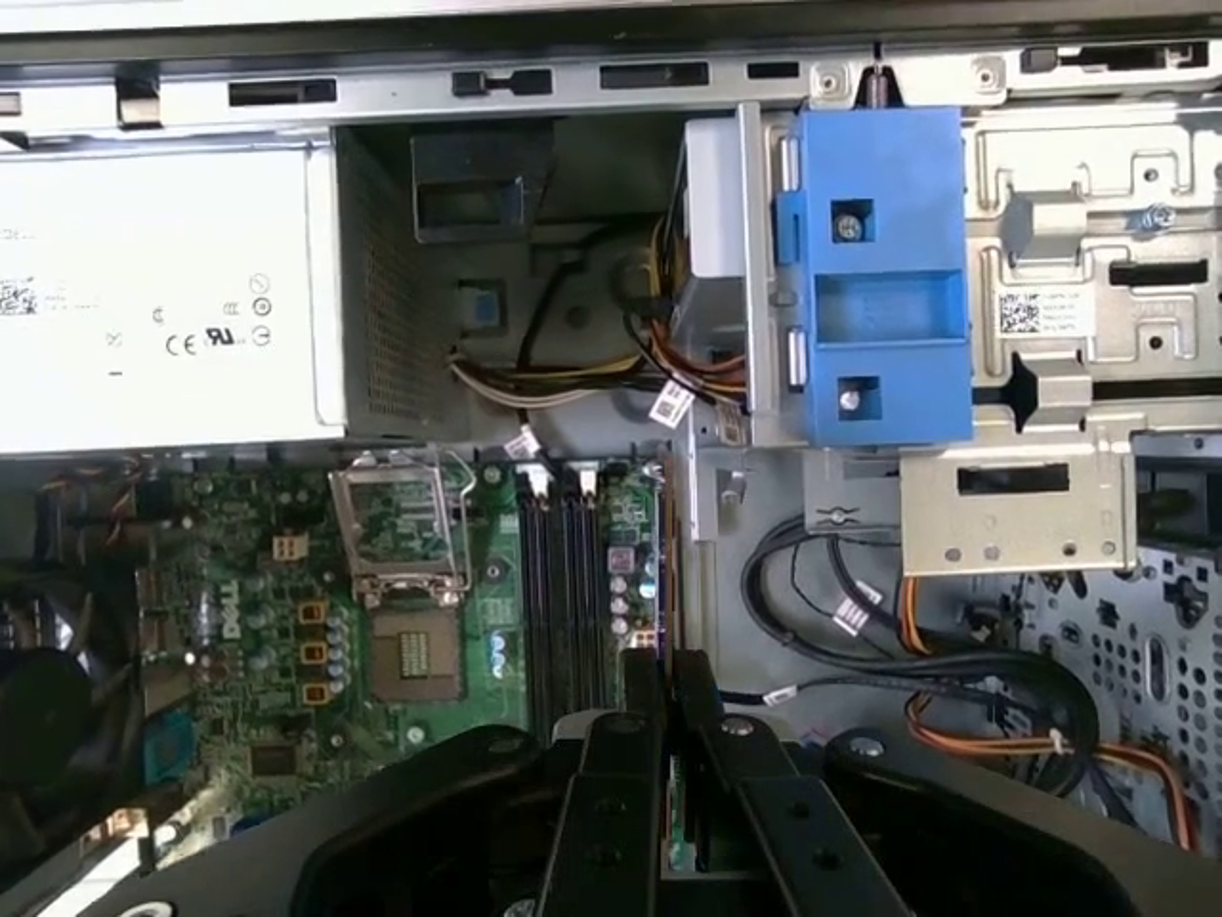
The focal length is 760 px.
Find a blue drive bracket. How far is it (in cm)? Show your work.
Pixel: (871, 230)
Opposite edges: (866, 109), (878, 443)
Apparent span = sqrt((878 - 866)^2 + (443 - 109)^2) = 334 px
True span: about 8.1 cm
Depth = focal length * true span / apparent span = 760 * 8.1 / 334 = 18.4 cm
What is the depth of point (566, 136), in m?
0.211
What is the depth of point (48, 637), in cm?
25.0
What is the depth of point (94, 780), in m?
0.268
